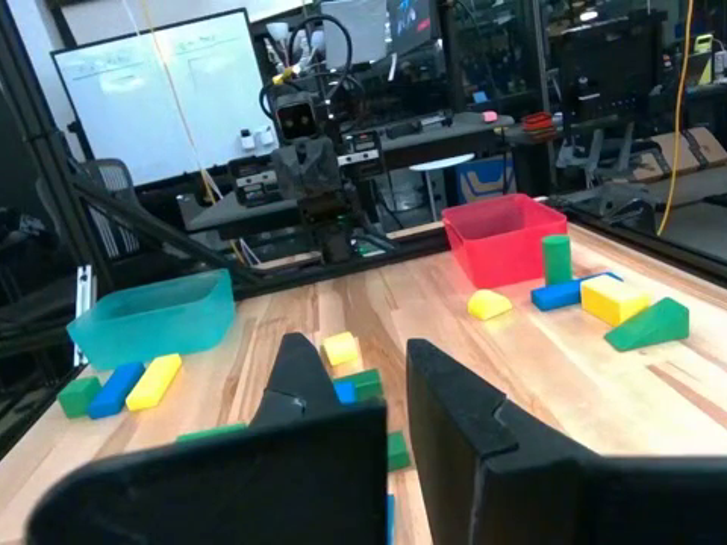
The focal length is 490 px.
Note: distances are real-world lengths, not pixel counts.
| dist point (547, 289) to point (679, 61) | 2.33m |
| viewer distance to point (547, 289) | 0.53m |
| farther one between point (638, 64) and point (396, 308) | point (638, 64) |
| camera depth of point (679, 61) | 2.23m |
